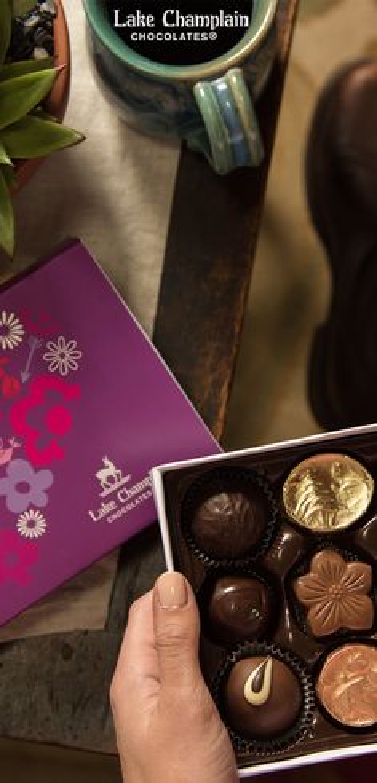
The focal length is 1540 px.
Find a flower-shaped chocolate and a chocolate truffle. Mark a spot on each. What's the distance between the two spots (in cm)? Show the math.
Flower-shaped chocolate: at (336, 594), depth ≈ 55.9 cm
Chocolate truffle: at (328, 493), depth ≈ 56.8 cm
Offset across the image ≈ 3.6 cm
Depth offset = 56.8 - 55.9 = 0.9 cm
Straight-line distance = sqrt(offset across the image^2 + depth offset^2) = sqrt(3.6^2 + 0.9^2) = 3.7 cm
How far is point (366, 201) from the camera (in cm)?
75.4
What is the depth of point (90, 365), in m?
0.577
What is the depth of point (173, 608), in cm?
53.1
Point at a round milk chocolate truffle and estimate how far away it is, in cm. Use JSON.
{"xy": [262, 697], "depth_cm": 54.7}
